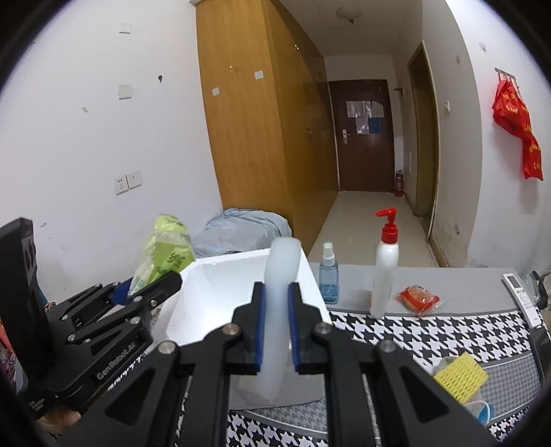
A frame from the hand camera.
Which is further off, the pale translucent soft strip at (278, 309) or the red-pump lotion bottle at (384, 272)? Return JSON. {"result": "red-pump lotion bottle"}
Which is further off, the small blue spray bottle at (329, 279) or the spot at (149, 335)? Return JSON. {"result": "small blue spray bottle at (329, 279)"}
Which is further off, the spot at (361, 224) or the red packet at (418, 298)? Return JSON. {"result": "spot at (361, 224)"}
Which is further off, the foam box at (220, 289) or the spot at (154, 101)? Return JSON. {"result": "spot at (154, 101)"}
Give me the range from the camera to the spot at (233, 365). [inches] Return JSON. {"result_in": 2.6}
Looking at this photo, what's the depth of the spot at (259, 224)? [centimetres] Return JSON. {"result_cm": 140.3}
